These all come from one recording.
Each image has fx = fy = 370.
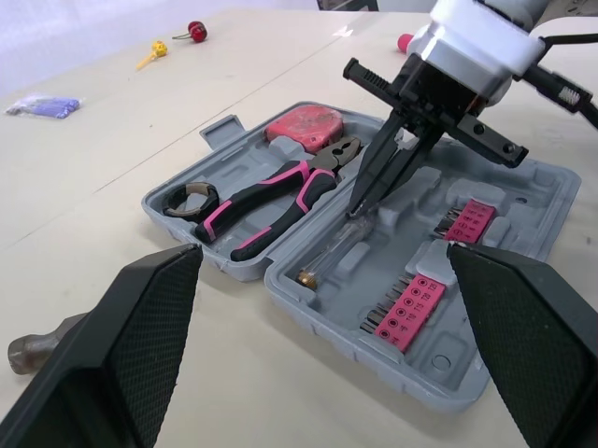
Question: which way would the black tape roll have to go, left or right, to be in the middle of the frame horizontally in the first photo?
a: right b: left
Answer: a

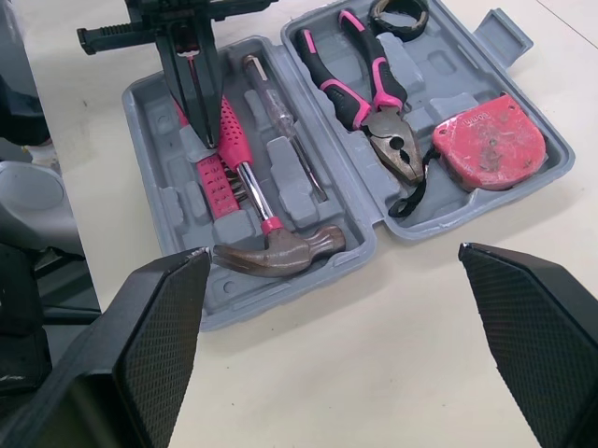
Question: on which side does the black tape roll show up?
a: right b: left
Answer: a

